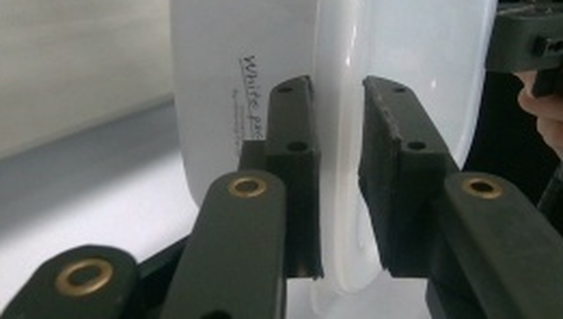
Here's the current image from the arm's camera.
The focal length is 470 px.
Out of point (471,270) and the white container at (339,33), closest to the camera is point (471,270).
The scene depth at point (447,279) is 3in.
The distance from the camera to point (335,162) exceeds that to point (67,268) by 2in.
